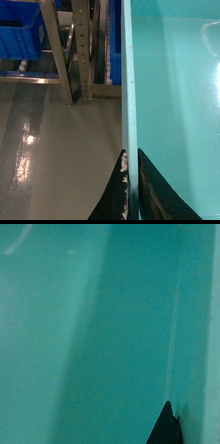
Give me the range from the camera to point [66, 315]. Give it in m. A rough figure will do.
0.17
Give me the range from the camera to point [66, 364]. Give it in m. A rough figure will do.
0.16
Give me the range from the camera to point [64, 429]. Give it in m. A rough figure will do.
0.15
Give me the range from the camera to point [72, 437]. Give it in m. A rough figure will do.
0.15
